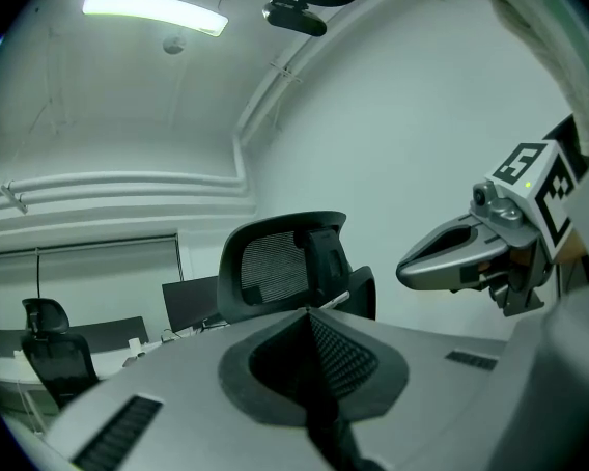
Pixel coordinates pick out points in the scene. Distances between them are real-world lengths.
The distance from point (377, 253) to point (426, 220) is 38.0cm.
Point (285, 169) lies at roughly 155.8cm from the camera.
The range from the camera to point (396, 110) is 72.7cm.
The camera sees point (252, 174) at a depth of 202.0cm.
